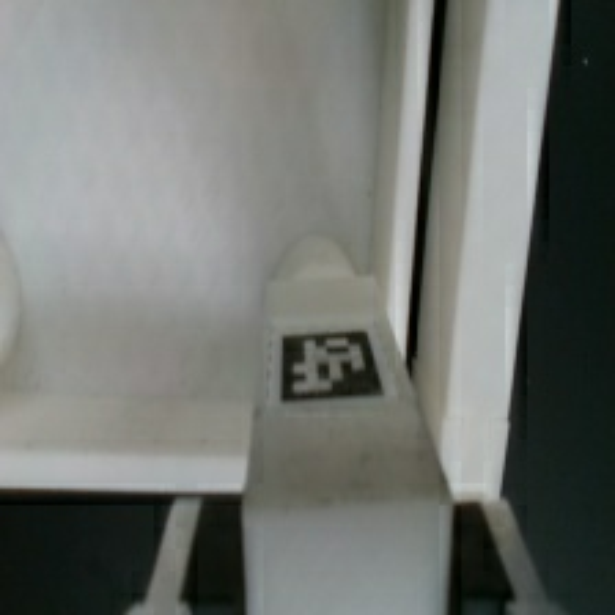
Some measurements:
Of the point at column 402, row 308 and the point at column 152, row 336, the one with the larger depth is the point at column 152, row 336.
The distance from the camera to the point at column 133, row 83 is 13.6 centimetres.
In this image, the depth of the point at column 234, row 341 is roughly 15.2 centimetres.
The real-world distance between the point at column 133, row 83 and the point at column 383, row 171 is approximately 8.0 centimetres.
